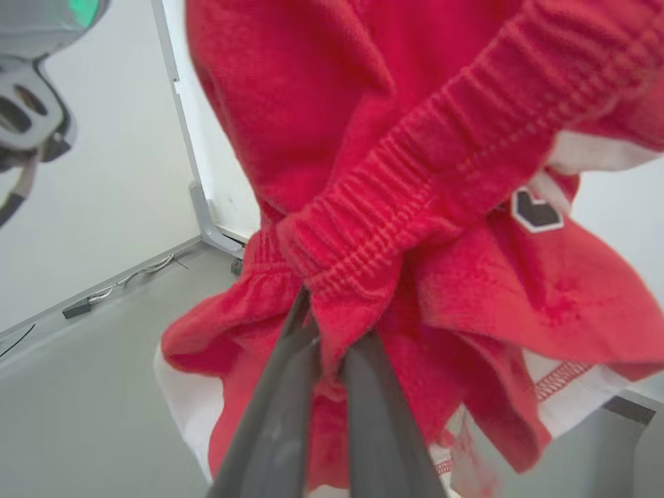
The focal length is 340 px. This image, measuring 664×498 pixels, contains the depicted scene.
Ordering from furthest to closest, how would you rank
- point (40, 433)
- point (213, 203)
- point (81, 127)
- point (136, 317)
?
point (213, 203), point (136, 317), point (81, 127), point (40, 433)

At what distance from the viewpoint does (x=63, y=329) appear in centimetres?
84.9

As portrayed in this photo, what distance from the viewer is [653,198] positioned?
1.372 feet

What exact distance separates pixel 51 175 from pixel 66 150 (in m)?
0.063

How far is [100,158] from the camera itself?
795 mm

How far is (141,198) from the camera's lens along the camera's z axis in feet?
2.918

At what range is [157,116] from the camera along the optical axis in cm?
86.3

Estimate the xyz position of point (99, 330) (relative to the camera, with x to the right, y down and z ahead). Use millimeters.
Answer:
(-597, 210, 843)

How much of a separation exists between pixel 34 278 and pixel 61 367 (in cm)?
21.6

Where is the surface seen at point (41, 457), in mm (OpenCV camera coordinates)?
(-530, 377, 562)

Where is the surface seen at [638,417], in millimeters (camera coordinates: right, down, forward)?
(533, 291, 519)

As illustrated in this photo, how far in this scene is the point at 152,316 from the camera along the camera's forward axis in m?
0.874

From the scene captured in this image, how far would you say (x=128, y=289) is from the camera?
0.982 metres

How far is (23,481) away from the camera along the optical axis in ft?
1.723

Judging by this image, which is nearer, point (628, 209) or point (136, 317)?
point (628, 209)

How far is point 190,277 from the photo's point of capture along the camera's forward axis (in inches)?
39.52

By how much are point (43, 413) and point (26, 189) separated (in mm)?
469

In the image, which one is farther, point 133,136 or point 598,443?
point 133,136

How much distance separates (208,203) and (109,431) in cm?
65.4

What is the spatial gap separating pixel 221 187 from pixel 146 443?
27.43 inches

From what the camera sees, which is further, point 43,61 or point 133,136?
point 133,136

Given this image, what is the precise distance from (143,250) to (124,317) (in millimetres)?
186

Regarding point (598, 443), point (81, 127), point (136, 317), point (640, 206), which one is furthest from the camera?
point (136, 317)
